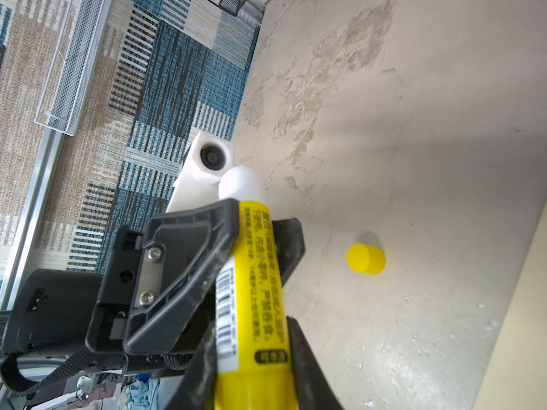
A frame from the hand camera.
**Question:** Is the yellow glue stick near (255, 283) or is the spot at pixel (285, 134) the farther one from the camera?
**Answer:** spot at pixel (285, 134)

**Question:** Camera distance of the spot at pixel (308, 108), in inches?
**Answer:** 14.8

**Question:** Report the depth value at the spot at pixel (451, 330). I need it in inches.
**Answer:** 7.1

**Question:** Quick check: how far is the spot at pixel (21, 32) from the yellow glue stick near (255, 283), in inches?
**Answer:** 28.6

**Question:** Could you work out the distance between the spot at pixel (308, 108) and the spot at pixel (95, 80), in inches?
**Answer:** 20.3

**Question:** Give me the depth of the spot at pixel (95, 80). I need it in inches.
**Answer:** 20.1

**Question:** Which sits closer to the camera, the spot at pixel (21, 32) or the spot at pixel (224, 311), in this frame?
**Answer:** spot at pixel (224, 311)

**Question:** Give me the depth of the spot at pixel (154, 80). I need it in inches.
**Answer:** 22.7

